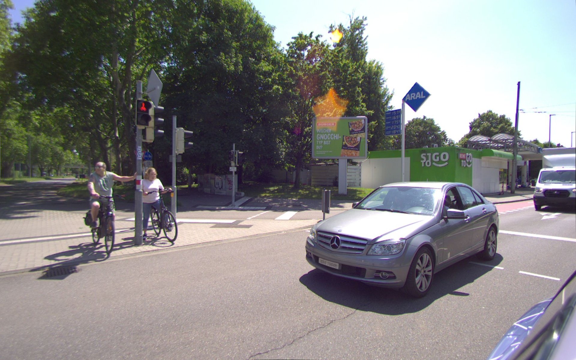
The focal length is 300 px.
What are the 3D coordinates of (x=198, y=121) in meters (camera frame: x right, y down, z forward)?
(-6.87, -4.26, 23.83)

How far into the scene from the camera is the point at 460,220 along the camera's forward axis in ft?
14.9

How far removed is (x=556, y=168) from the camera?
51.6 feet

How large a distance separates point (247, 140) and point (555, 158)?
58.6ft

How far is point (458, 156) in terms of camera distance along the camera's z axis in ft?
74.6

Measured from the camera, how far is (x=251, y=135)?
19544 millimetres

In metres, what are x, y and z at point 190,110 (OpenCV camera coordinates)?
(-6.36, -4.33, 20.26)

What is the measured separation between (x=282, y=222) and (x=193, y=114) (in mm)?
12607

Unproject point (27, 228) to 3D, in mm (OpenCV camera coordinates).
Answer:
(-7554, 1460, 8749)

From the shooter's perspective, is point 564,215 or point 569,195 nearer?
point 564,215

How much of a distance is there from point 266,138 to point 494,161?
23.5 m

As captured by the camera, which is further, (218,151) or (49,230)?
(218,151)

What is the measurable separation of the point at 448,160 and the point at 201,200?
734 inches

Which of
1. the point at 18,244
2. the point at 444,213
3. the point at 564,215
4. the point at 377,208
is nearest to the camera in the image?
the point at 444,213

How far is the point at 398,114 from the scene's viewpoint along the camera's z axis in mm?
22469

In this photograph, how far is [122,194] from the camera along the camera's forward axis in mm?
6397

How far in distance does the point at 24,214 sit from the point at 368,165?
25138 mm

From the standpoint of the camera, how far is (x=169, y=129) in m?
20.8

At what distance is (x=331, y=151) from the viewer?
2105 centimetres

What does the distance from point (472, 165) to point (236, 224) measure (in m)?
22.8

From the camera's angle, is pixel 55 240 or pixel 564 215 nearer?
pixel 55 240

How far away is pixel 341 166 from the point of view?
21.0 meters

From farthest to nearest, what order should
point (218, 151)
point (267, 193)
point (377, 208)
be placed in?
1. point (267, 193)
2. point (218, 151)
3. point (377, 208)
